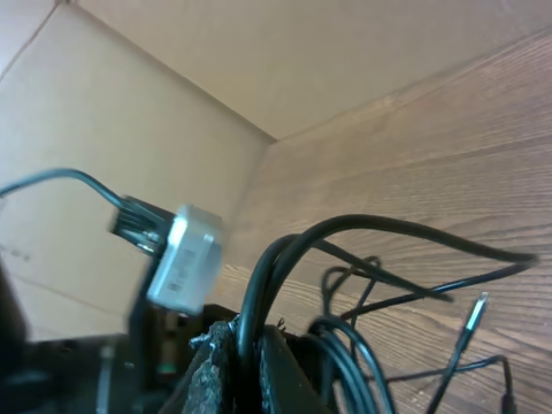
**Question:** Quick one: pixel (493, 395) nearer the lens than pixel (163, 294)?
**Answer:** nope

**Question:** camera to the cardboard wall seen at (121, 104) distance pls
Measure in cm.
**Answer:** about 93.2 cm

**Question:** How much distance separates the camera from pixel (469, 347)? Measure in cm.
**Answer:** about 37.6 cm

**Question:** Tell which is farther away: pixel (372, 166) or pixel (91, 245).
**Answer:** pixel (91, 245)

**Question:** the camera and pixel (139, 158) less than 200 cm apart?
**Answer:** yep

**Question:** Could you estimate how far pixel (230, 305) is from the camera? Measure in cm.
**Answer:** about 84.1 cm

